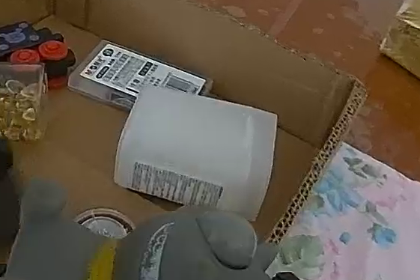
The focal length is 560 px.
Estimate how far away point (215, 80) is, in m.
0.388
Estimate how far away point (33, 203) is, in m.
0.125
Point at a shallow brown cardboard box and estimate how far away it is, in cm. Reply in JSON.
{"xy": [320, 115], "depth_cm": 35.7}
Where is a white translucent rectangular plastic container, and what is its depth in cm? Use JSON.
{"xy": [197, 151], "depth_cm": 29.7}
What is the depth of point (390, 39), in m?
0.470
